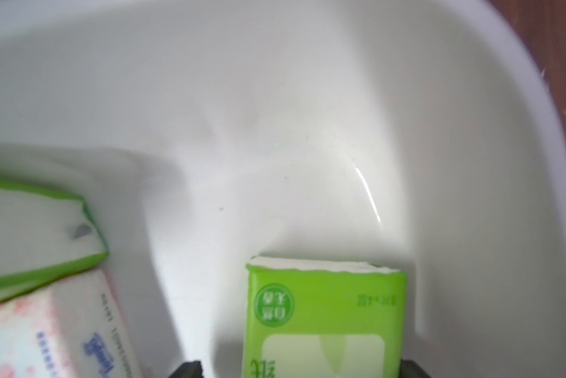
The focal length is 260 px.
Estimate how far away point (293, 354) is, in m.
0.08
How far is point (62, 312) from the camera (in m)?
0.08
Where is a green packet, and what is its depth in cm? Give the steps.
Location: (326, 310)
Edges: (243, 358), (399, 365)
Apparent span = √((399 − 243)² + (365 − 358)²) = 156 px
True span ≈ 5.0 cm
Distance = focal length × true span / apparent span = 260 × 5.0 / 156 = 8.3 cm
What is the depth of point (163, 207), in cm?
10.0
